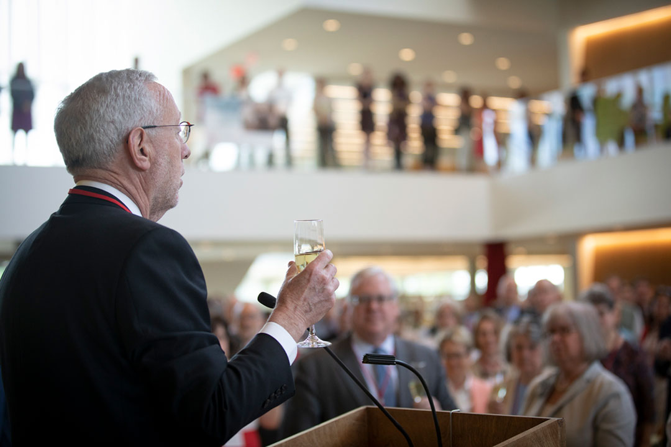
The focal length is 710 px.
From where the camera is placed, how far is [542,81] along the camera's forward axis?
16.9 m

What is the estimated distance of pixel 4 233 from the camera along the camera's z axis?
863 cm

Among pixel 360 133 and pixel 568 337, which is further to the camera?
pixel 360 133

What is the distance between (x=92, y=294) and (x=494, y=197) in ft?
37.0

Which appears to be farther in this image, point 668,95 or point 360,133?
point 360,133

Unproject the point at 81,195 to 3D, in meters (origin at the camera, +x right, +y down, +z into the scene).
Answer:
(-0.54, -0.06, 1.50)

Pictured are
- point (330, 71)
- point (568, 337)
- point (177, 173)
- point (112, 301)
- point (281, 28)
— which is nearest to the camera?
point (112, 301)

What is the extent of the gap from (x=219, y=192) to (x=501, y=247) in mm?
5224

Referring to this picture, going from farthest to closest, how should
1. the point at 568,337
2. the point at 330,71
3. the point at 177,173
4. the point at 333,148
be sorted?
the point at 330,71, the point at 333,148, the point at 568,337, the point at 177,173

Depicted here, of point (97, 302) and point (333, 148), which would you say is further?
point (333, 148)

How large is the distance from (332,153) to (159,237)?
9.64 m

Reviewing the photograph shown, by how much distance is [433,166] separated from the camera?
11609 millimetres

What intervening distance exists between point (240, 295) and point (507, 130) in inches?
329

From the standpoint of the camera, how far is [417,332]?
8.73m

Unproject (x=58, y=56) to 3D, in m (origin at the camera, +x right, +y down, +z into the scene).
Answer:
(-3.75, -2.25, 9.57)

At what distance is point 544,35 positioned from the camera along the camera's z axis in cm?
1393

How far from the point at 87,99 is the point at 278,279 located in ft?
55.7

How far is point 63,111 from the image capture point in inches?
60.2

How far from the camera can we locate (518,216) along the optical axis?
11828mm

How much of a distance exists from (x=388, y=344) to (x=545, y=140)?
8594 millimetres

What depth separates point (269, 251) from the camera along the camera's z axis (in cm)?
1379

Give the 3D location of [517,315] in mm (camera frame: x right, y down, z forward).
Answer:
(1928, 969, 7496)

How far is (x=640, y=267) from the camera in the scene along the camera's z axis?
38.1 feet
